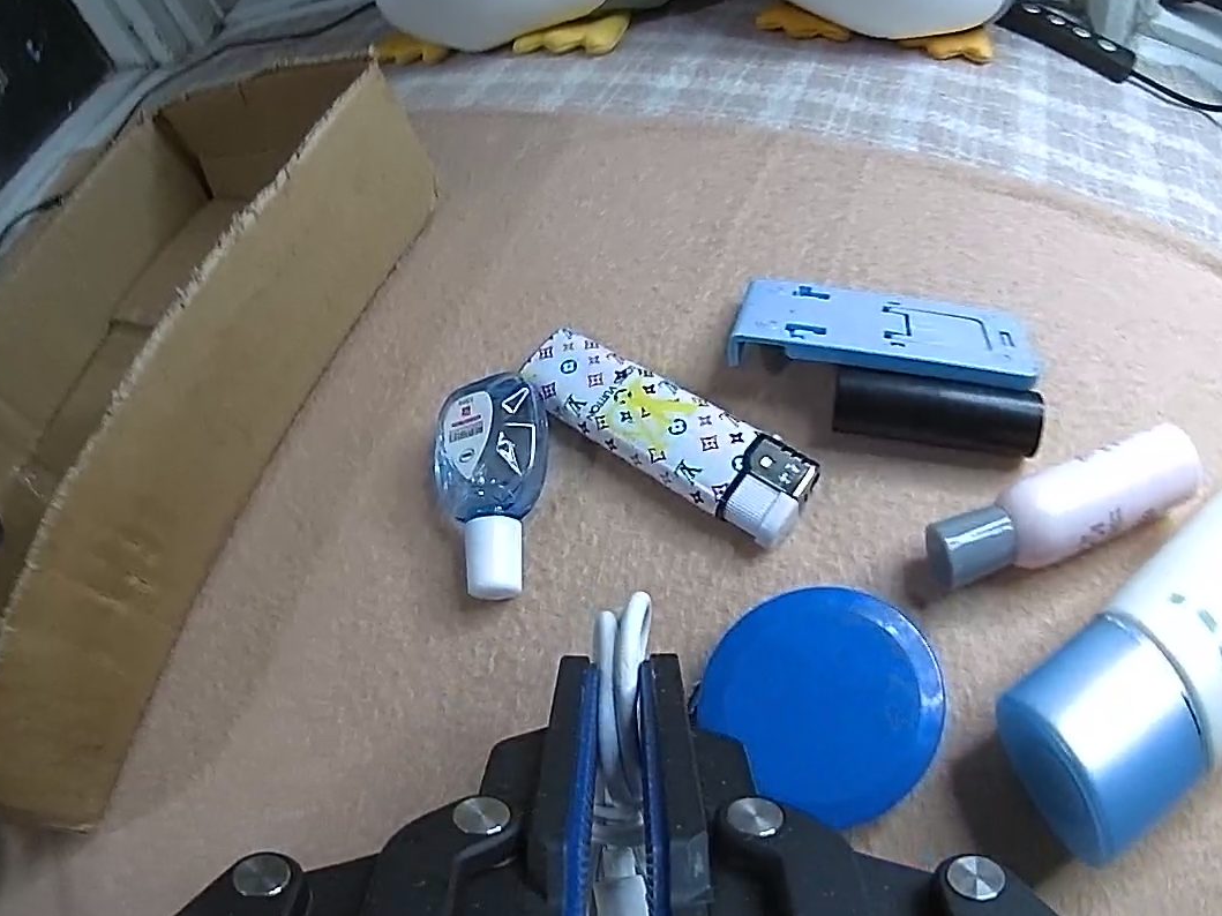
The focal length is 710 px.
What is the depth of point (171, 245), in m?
0.280
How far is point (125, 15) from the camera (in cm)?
42.0
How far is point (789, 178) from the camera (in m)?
0.214
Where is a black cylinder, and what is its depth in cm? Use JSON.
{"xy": [938, 419], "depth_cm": 15.3}
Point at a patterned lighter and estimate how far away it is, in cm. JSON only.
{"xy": [673, 430], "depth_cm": 16.7}
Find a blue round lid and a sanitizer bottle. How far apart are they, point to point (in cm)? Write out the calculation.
Blue round lid: pixel (829, 707), depth ≈ 12.8 cm
Sanitizer bottle: pixel (488, 477), depth ≈ 16.7 cm
Difference across the image ≈ 8.4 cm
Depth difference = 16.7 - 12.8 = 3.9 cm
Distance = √(difference across the image² + depth difference²) = √(8.4² + 3.9²) = 9.3 cm
